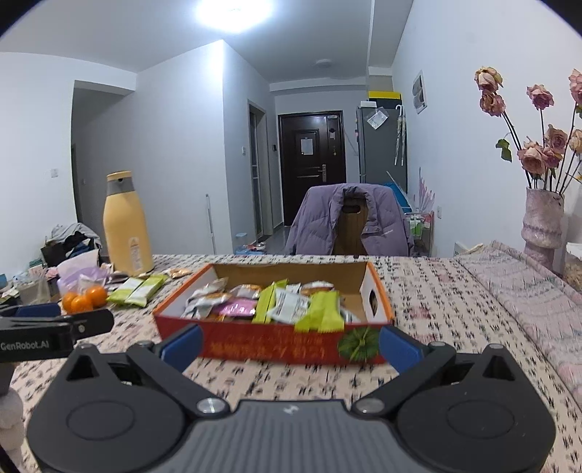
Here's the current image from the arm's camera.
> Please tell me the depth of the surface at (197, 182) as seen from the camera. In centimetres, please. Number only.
286.4
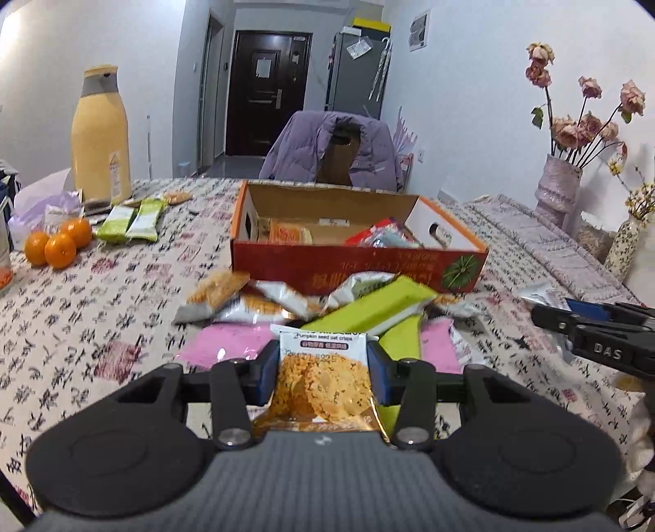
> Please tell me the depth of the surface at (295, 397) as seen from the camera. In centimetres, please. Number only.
11.9
